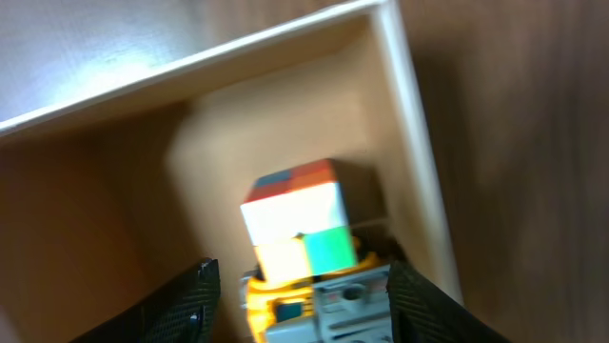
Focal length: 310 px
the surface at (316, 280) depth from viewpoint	18 centimeters
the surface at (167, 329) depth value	6 centimeters
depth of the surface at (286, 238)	17 centimeters
